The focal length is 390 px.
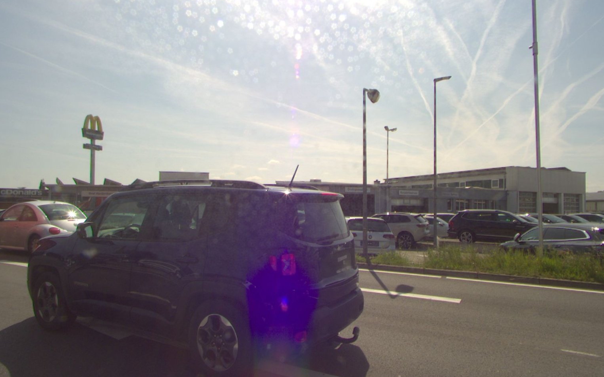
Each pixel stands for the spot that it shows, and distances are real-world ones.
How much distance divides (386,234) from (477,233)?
9809mm

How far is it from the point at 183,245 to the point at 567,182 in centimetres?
6079

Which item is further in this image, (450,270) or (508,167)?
(508,167)

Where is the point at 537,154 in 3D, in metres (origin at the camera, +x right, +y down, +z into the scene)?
(5.16, -0.71, 8.81)

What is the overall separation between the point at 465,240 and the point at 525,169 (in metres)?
35.5

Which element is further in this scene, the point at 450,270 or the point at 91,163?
the point at 91,163

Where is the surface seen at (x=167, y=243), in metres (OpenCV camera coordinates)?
(-1.22, 0.48, 3.48)

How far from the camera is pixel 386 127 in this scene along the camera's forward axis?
40.0 metres

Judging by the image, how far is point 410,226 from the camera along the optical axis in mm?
19977

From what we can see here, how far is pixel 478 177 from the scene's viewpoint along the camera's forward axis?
173 ft

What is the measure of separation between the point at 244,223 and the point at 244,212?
3.8 inches

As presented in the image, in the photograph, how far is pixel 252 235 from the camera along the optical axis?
10.1 feet

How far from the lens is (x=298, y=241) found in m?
3.13

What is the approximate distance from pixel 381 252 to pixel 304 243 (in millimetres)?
8293

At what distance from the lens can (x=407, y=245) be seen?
69.8 feet

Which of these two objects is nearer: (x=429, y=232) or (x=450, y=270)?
(x=450, y=270)

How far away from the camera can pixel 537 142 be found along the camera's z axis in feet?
28.5

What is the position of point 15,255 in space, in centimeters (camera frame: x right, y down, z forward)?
(-790, 177, 1040)

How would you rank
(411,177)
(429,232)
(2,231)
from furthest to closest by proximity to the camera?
(411,177) → (429,232) → (2,231)

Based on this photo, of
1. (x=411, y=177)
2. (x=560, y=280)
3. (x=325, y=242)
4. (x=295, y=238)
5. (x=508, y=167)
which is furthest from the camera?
(x=411, y=177)

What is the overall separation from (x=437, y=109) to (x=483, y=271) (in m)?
13.6

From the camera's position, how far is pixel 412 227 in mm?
19915

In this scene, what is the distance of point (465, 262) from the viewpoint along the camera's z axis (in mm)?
8337
